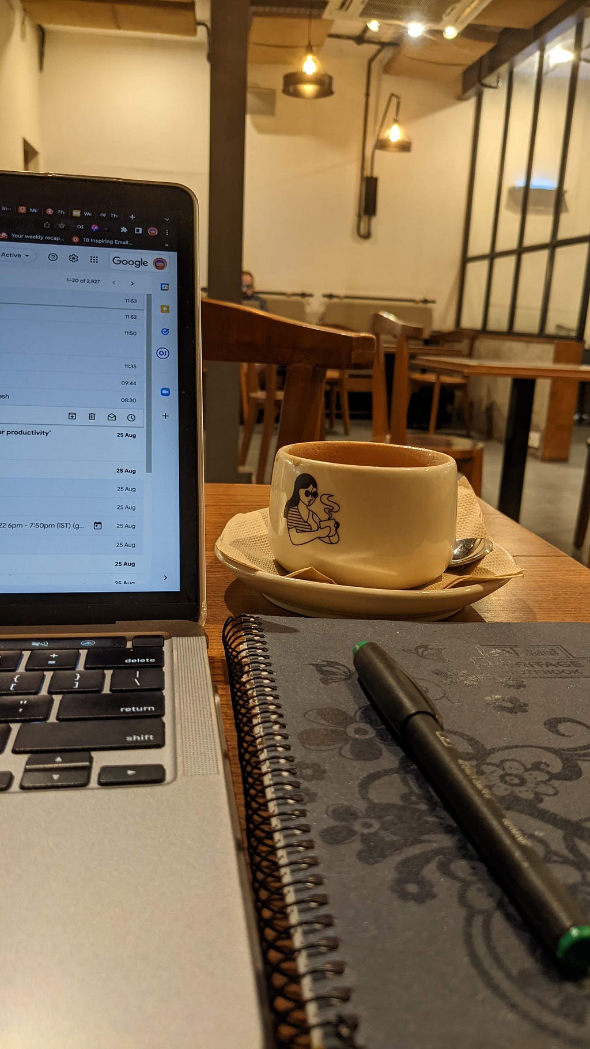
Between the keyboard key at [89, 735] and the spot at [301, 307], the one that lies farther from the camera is the spot at [301, 307].
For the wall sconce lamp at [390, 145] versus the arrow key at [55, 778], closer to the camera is the arrow key.
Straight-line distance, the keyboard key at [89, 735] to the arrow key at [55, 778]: 2 cm.
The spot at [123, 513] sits 35 cm from the camera.
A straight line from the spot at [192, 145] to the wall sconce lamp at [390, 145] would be 104 cm long.
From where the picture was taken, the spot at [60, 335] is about 35 cm away.
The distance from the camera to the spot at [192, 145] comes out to 418 cm.
